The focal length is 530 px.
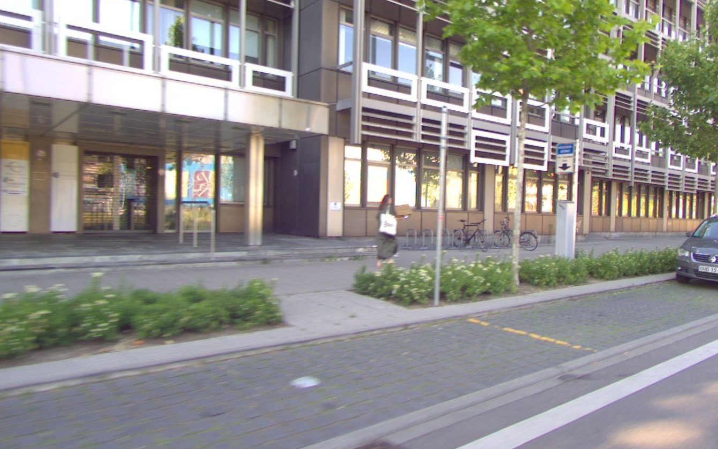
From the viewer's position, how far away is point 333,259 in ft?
42.2

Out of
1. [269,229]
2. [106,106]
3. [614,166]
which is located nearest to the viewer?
[106,106]

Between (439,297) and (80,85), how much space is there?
276 inches

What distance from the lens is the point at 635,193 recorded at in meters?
33.8

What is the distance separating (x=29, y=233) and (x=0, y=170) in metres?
1.64

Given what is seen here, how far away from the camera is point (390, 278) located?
8.51 metres

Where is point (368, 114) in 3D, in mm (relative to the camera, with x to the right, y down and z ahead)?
(311, -3423, 17152)

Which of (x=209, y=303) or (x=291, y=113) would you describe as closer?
(x=209, y=303)

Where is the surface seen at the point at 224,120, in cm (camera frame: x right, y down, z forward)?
(-278, -208, 1102)

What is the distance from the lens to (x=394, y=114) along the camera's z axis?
54.2ft

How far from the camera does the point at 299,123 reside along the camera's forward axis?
39.2 ft

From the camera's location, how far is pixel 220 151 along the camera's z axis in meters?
17.4

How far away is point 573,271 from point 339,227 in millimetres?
7457

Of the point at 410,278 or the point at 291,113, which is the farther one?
the point at 291,113

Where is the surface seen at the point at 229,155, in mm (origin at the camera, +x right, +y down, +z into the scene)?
(-4330, -2227, 17904)

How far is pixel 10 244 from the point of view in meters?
10.8

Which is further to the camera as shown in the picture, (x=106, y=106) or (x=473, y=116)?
(x=473, y=116)

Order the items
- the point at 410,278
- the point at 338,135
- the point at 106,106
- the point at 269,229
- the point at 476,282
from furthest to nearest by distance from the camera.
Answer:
the point at 269,229, the point at 338,135, the point at 106,106, the point at 476,282, the point at 410,278

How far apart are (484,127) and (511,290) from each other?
39.4ft

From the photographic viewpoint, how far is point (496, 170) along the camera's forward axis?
21.2 meters

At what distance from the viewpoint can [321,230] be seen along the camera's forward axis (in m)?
16.2

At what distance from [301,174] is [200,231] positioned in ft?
11.6

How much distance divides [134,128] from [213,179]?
4735 millimetres
